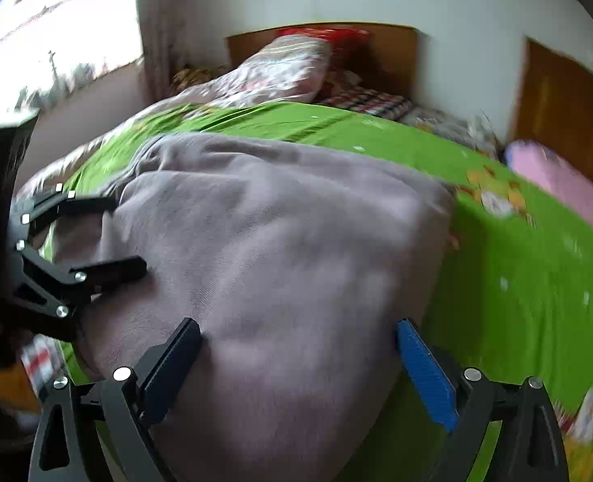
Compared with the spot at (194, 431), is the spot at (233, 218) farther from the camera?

Yes.

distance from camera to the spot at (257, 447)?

7.7 centimetres.

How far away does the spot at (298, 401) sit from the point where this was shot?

9.3 centimetres.

